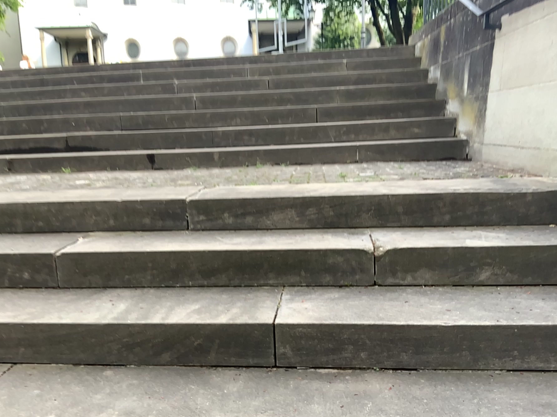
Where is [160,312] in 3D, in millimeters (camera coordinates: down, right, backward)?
(355, -401, -1692)

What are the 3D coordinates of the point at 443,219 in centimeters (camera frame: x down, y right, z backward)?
(4, 66, -202)

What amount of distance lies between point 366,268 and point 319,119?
259 cm

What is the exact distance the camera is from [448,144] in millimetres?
3591

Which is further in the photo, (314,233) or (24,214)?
(24,214)

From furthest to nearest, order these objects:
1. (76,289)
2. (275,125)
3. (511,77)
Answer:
(275,125)
(511,77)
(76,289)

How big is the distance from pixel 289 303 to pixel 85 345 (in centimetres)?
69

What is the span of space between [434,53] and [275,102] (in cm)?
147

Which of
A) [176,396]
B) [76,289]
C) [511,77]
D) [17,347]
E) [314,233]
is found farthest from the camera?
[511,77]

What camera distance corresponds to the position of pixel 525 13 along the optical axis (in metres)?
2.63

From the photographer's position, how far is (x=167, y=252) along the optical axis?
2.05 meters

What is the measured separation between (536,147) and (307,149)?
1.73 m

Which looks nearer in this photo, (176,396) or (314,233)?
(176,396)

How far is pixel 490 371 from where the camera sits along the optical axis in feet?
4.87

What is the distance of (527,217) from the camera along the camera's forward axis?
1.98m

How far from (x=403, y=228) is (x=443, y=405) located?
829 millimetres

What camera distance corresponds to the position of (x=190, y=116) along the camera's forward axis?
15.1 ft

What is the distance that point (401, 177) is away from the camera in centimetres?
310

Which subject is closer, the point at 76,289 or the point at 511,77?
the point at 76,289

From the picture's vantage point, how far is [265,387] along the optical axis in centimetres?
145

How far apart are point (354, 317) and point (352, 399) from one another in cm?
29

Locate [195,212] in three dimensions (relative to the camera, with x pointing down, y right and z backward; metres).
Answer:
(0.02, -0.36, -2.19)

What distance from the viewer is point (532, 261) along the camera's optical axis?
1.79m
